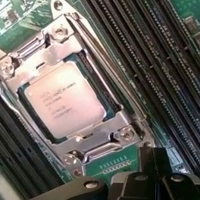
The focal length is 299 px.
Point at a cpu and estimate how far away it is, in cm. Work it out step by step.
Pixel: (63, 100)
Opposite edges: (45, 72), (83, 128)
Size in pixels = sqrt((83 - 45)**2 + (128 - 72)**2) = 68 px
Physical size ~ 4.0 cm
Depth = focal length * physical size / size in pixels = 299 * 4.0 / 68 = 17.6 cm
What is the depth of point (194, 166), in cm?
16.9
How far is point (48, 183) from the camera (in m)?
0.212
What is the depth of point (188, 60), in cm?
14.9
